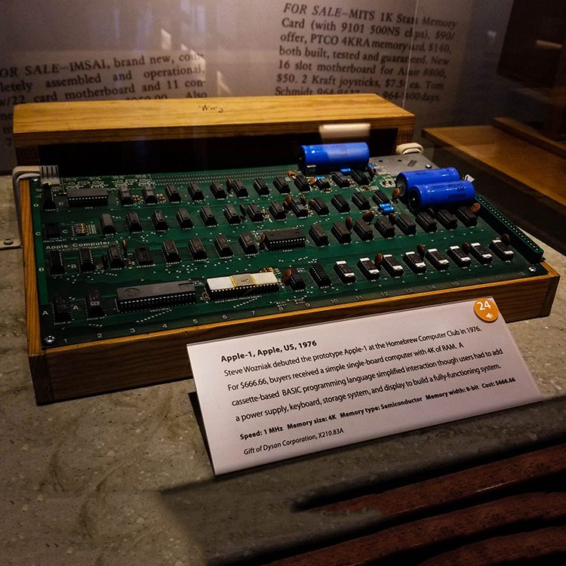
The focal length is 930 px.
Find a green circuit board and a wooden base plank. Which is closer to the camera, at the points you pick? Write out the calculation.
Green circuit board: at (249, 246), depth ≈ 69.1 cm
Wooden base plank: at (198, 118), depth ≈ 79.8 cm
Compare the depths: 69.1 < 79.8
Answer: green circuit board
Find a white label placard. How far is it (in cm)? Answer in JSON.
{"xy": [353, 380], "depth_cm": 61.1}
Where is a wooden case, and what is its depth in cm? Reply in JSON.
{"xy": [207, 124], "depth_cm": 79.0}
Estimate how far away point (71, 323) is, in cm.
61.4
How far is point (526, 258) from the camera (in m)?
0.722
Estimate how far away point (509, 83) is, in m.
0.896
